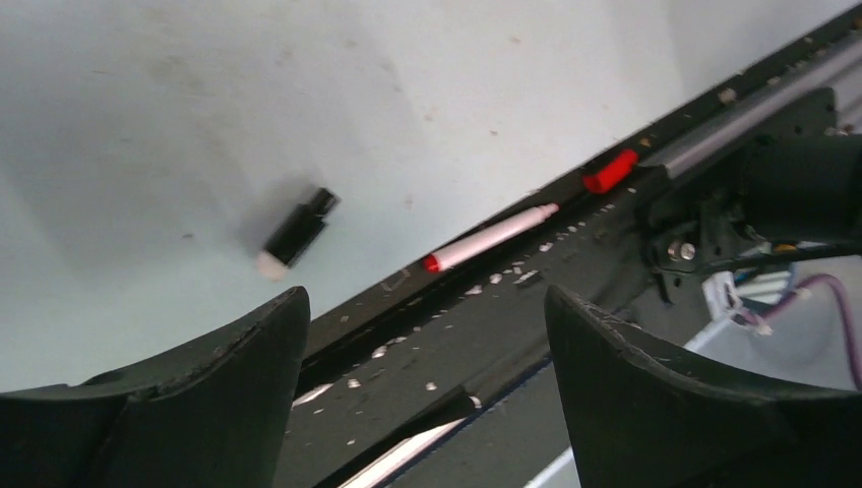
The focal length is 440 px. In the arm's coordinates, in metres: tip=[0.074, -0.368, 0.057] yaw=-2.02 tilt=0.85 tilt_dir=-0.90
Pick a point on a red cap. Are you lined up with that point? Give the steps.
Red cap: at (610, 171)
Where the gripper would land if it went straight down: (378, 272)
Gap right in the picture: about 0.140 m
Gap up in the picture: about 0.045 m
Picture right, in the arm's axes = (cos(yaw), sin(yaw)) = (cos(-2.02), sin(-2.02)) = (-0.434, -0.901)
Picture up, in the arm's axes = (-sin(yaw), cos(yaw)) = (0.901, -0.434)
Move = gap right * picture right + gap up * picture up = 0.140 * (-0.434, -0.901) + 0.045 * (0.901, -0.434) = (-0.020, -0.146) m
New position = tip + move = (0.074, -0.368) + (-0.020, -0.146) = (0.054, -0.514) m
Length of the move = sqrt((-0.020)^2 + (-0.146)^2) = 0.147 m
Lined up (within 0.02 m)? 0.147 >= 0.02, so no
